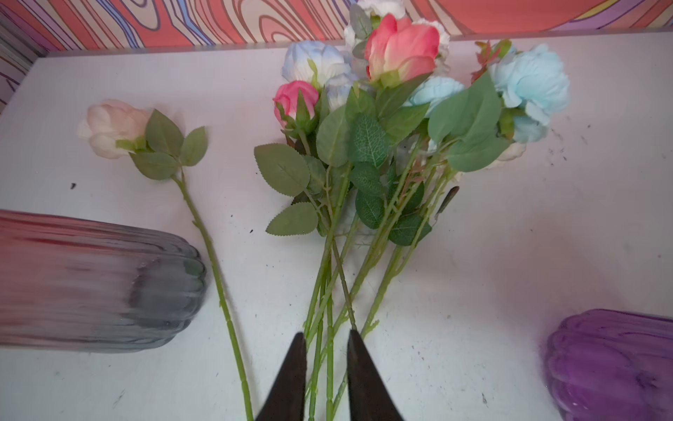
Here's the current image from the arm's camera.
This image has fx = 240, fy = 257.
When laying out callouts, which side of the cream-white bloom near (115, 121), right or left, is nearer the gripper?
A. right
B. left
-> A. right
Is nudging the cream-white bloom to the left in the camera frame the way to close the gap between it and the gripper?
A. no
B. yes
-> A. no
